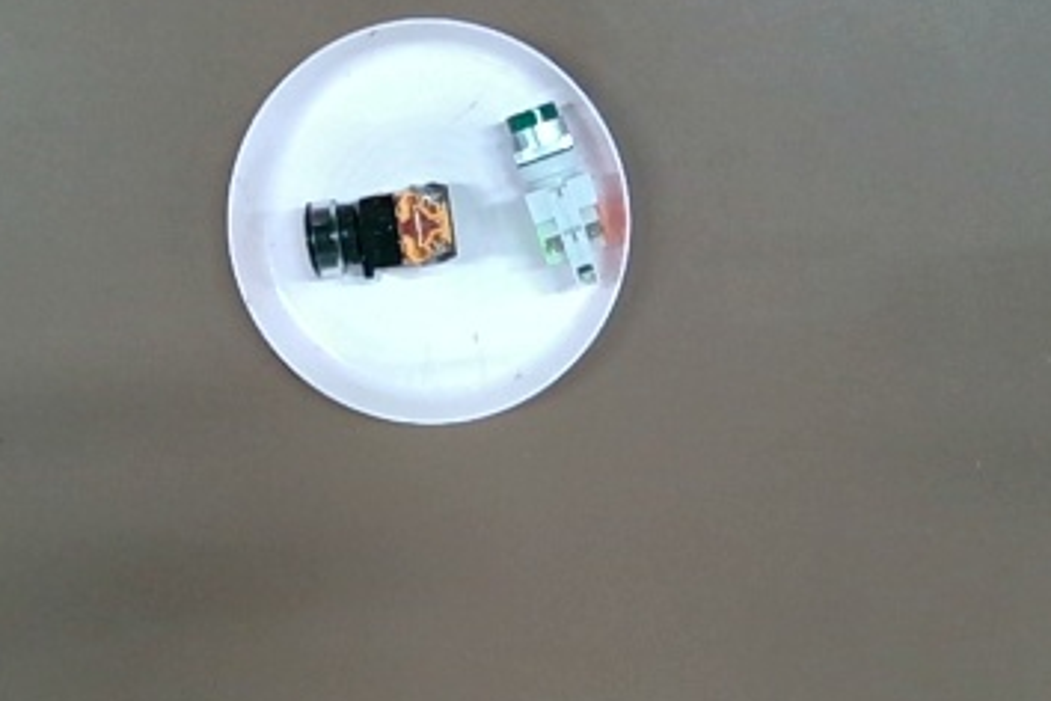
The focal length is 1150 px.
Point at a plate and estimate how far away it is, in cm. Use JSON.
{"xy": [405, 102], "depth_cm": 53.3}
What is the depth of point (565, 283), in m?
0.544
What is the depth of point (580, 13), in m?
0.525
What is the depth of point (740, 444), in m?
0.557
